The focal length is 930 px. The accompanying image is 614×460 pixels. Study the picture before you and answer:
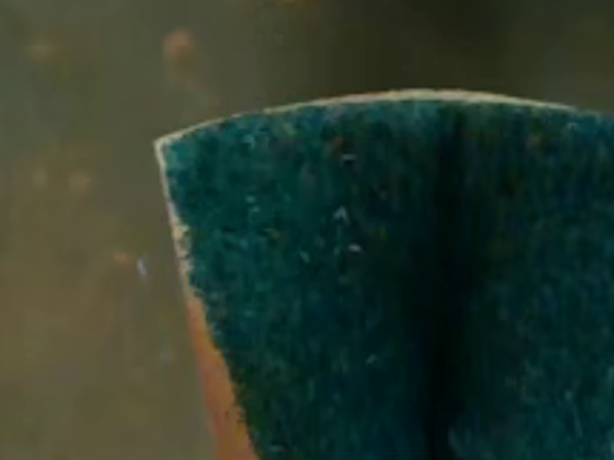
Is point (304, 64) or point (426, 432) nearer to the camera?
point (426, 432)

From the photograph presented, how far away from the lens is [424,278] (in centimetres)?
8.5

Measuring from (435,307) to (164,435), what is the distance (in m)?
0.147

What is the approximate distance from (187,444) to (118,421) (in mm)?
16

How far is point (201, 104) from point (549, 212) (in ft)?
0.486

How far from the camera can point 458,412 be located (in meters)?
0.082

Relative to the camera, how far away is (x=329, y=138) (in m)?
0.087

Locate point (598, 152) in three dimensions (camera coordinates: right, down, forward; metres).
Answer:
(0.027, -0.007, 0.083)

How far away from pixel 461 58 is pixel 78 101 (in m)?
0.088

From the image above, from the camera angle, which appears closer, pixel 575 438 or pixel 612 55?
pixel 575 438

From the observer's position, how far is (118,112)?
0.221 meters

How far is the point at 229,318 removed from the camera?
0.086 m

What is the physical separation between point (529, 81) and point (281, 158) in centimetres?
14.8

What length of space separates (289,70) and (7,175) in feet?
0.223

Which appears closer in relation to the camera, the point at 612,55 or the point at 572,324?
the point at 572,324

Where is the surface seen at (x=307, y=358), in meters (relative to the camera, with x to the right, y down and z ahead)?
(0.000, 0.012, 0.083)

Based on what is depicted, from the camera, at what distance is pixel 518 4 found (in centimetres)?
22.1

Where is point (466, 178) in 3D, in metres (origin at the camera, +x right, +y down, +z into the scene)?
(0.015, -0.005, 0.086)

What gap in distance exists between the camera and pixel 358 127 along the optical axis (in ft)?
0.286

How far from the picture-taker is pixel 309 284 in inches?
3.31

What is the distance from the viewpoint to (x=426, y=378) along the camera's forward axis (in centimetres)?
8.4
